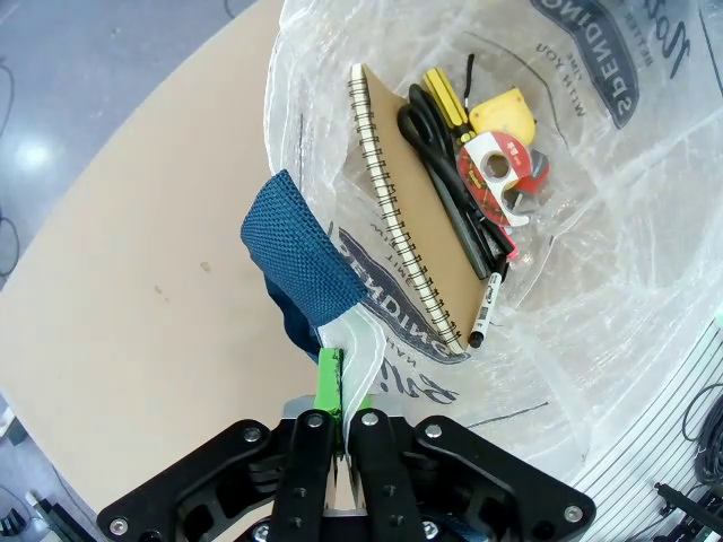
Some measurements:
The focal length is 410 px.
The 3D distance between the spot at (x=217, y=453) and the spot at (x=516, y=250) comes to 13.2 in.
In this photo, of the spot at (x=478, y=471) and the spot at (x=516, y=250), the one closer to the camera is the spot at (x=478, y=471).
The distance between the camera and the spot at (x=210, y=68) comes out to 14.8 in.
